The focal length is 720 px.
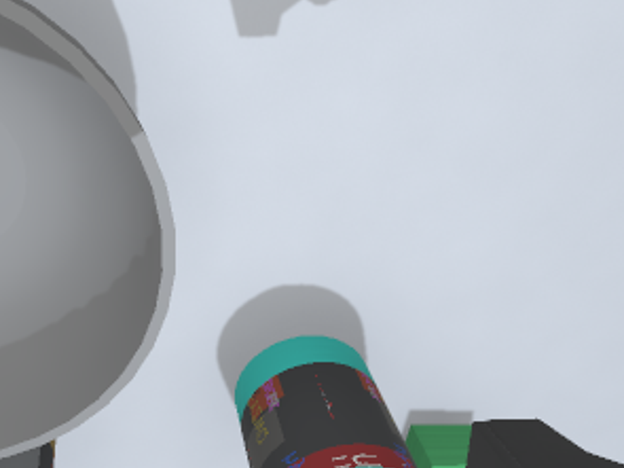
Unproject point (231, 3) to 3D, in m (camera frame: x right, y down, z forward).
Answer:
(-0.022, -0.057, 0.192)

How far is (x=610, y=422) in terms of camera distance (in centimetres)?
29.8

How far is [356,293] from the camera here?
24.3 cm

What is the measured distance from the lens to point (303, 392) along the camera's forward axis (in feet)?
0.72

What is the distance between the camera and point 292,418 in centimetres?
21.3

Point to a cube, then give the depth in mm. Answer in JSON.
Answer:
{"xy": [441, 460], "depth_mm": 259}

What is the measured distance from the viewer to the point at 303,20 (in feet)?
0.65

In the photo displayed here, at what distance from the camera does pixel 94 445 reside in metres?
0.25

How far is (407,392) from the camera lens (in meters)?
0.27

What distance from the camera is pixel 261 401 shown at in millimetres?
227
